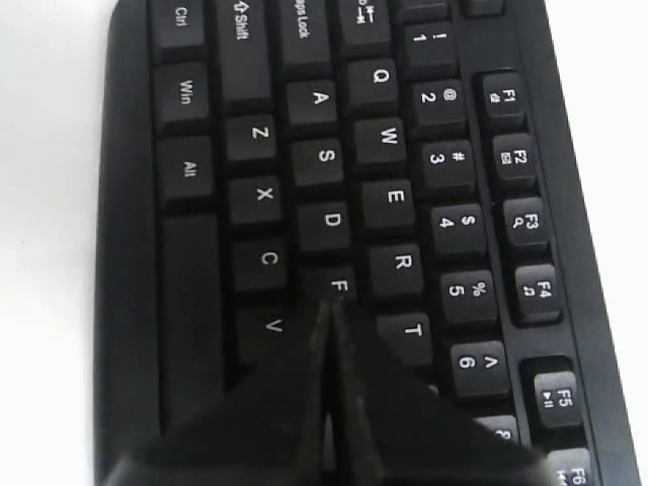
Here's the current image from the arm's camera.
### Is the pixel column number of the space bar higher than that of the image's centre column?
no

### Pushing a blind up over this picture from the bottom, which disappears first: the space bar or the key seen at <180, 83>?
the space bar

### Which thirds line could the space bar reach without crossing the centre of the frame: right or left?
left

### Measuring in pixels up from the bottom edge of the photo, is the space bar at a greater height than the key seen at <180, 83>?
no

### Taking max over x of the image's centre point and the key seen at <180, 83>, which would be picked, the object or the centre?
the centre

